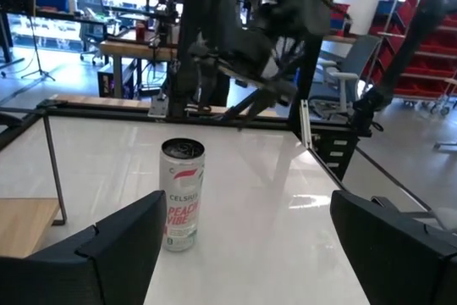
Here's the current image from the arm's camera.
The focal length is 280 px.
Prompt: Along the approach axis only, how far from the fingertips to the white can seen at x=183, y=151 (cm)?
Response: about 23.3 centimetres

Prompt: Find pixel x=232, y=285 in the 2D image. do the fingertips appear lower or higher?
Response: higher

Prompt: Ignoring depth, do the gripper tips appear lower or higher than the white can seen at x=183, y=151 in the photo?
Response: lower

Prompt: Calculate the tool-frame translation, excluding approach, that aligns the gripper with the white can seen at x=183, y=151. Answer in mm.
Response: left 63 millimetres and down 59 millimetres

